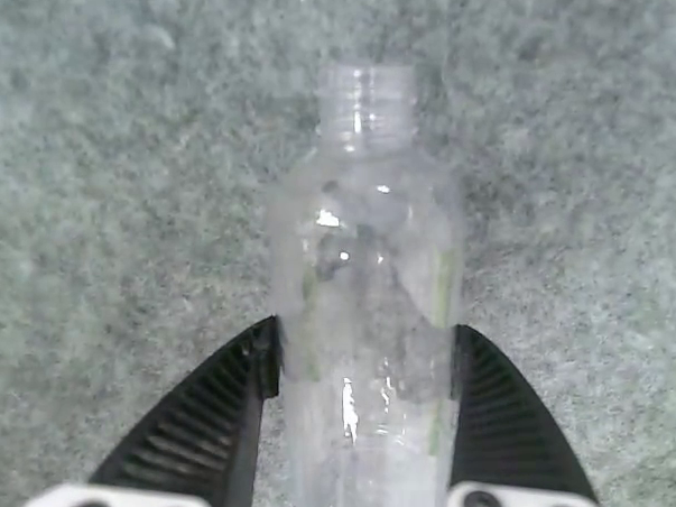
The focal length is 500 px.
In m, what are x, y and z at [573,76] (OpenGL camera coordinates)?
(0.060, 0.045, -0.129)

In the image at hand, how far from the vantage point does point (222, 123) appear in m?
0.127

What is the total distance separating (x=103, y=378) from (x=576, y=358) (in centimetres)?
14.2

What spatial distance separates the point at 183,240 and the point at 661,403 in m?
0.160

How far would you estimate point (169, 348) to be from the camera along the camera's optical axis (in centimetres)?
14.6

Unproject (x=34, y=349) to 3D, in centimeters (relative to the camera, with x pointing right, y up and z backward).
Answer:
(-8.5, -2.7, -14.3)

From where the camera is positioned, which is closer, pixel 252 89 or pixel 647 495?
pixel 252 89

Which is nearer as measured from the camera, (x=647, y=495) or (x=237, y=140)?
(x=237, y=140)

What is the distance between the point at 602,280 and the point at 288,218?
0.095 m

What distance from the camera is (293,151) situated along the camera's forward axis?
130 millimetres

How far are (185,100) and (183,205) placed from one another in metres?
0.026

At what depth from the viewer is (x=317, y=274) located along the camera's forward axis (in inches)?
4.91

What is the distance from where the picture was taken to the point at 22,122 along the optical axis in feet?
0.406

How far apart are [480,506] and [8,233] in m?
0.127

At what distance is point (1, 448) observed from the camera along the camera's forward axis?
0.152 m

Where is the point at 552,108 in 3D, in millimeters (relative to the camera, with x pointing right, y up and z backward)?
(56, 38, -131)

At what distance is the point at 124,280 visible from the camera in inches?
5.44

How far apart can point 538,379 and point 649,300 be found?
0.041 m

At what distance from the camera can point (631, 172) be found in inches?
5.46

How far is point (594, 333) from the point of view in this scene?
0.154 m
